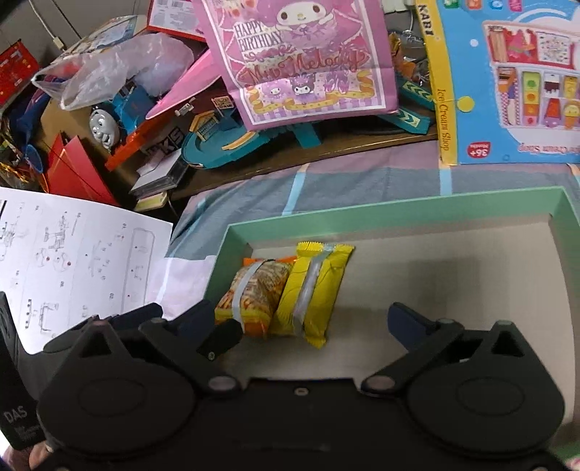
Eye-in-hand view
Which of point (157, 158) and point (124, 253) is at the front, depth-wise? point (124, 253)
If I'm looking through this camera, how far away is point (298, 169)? 16.2in
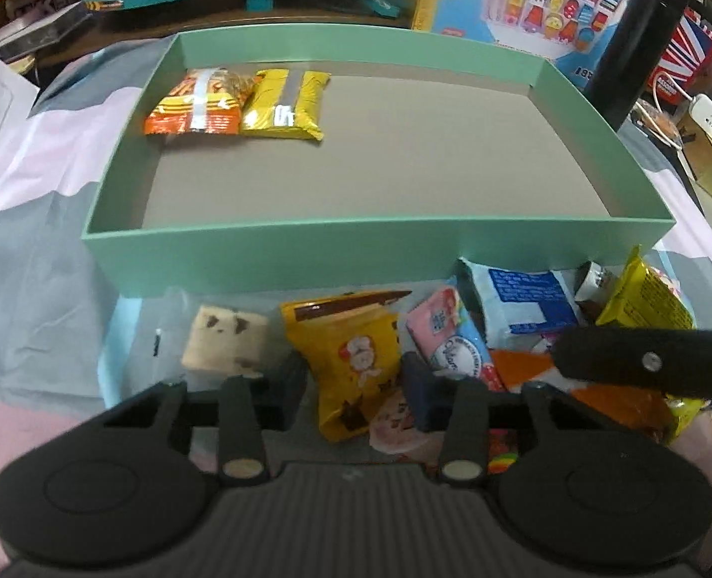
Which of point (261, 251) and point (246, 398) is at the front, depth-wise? point (246, 398)
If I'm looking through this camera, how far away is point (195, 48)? 10.2in
